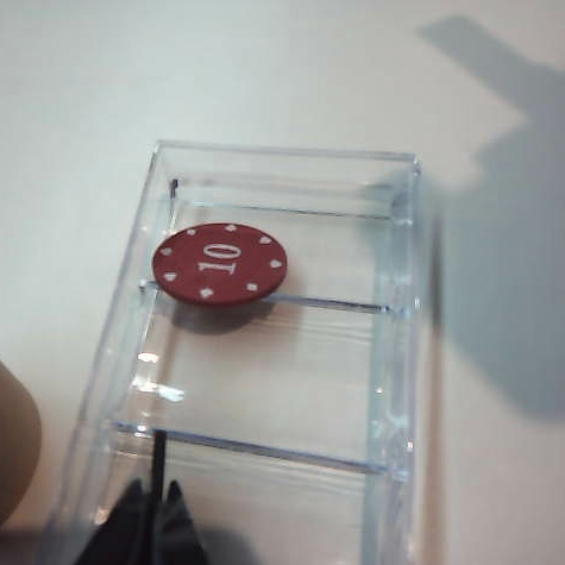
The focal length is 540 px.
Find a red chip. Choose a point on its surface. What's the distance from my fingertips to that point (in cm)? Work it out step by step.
Where the fingertips would meet: at (151, 503), depth ≈ 9.5 cm
Red chip: at (211, 264), depth ≈ 15.0 cm
Ahead = object depth − fingertip depth = 15.0 − 9.5 = 5.5 cm
Right of the fingertips ≈ 1.1 cm
Down from the fingertips ≈ -4.4 cm
Straight-line distance = √(ahead² + right² + down²) = √(5.5² + 1.1² + (-4.4)²) = 7.1 cm
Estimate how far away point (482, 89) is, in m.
0.188
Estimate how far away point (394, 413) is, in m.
0.141
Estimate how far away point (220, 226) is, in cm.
16.5
